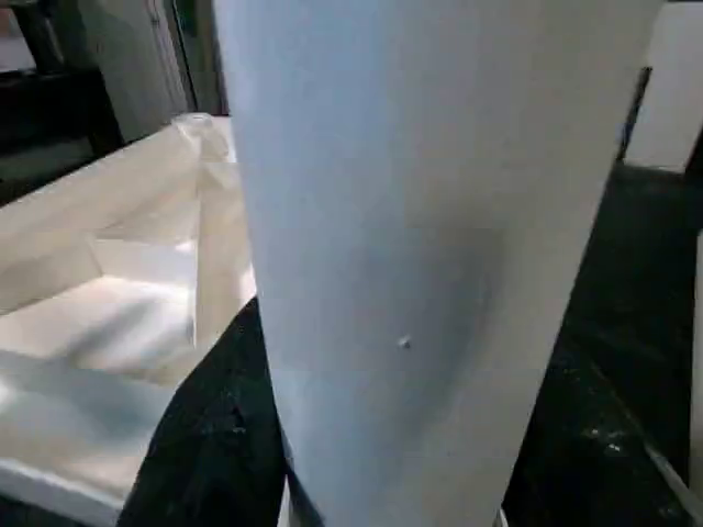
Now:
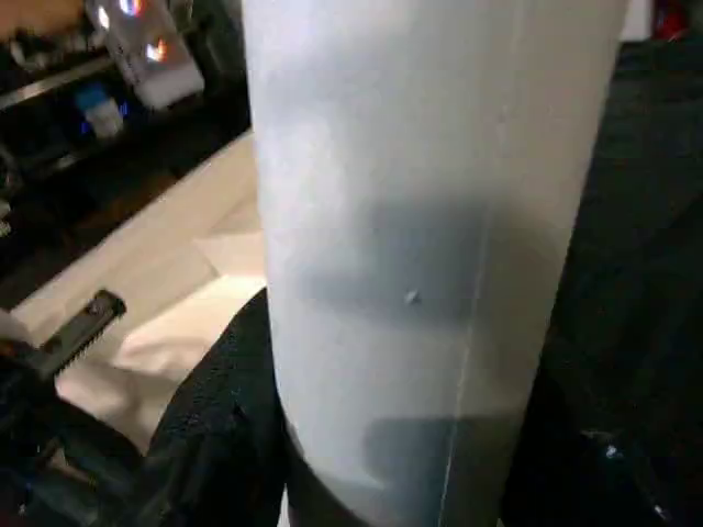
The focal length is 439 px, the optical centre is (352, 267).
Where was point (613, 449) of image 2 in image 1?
on the gripper
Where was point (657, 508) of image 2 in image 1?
on the gripper
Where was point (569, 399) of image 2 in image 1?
on the gripper
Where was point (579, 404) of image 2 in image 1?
on the gripper
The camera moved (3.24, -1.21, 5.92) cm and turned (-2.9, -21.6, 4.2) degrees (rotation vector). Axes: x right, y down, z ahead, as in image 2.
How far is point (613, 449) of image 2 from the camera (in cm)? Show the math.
Same point in image 1: it moves with the camera, so can't triangulate
Estimated depth ≈ 5.9 cm
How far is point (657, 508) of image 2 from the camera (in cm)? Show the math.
Same point in image 1: it moves with the camera, so can't triangulate
Estimated depth ≈ 5.3 cm
